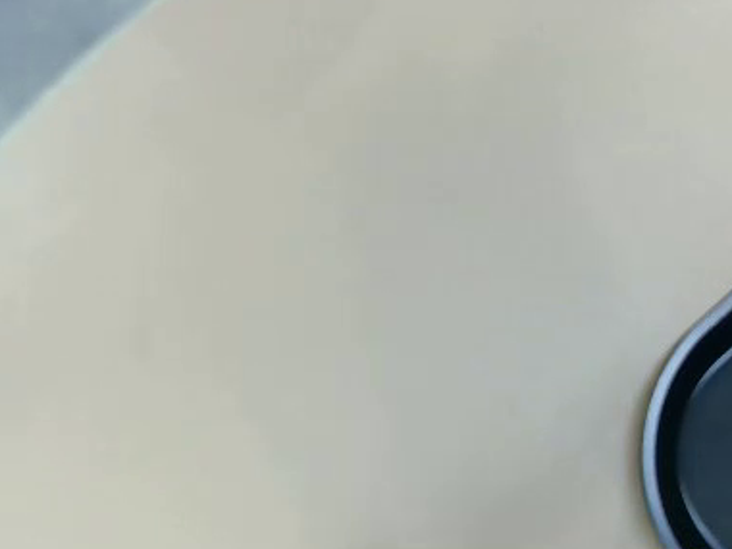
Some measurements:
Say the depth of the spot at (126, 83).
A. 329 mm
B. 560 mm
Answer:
A
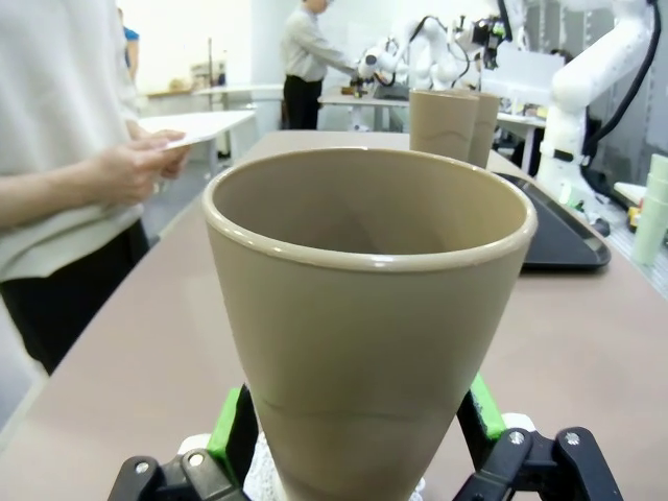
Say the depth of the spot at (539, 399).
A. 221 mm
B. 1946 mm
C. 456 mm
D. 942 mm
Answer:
A
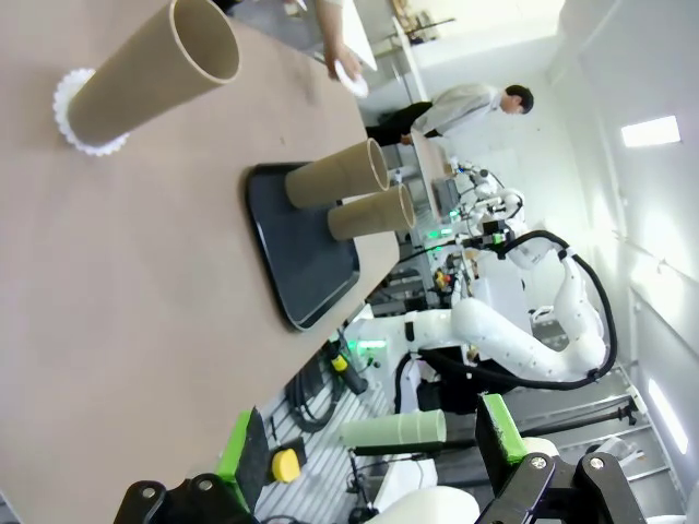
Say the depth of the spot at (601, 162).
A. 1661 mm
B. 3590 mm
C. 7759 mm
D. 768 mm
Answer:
B
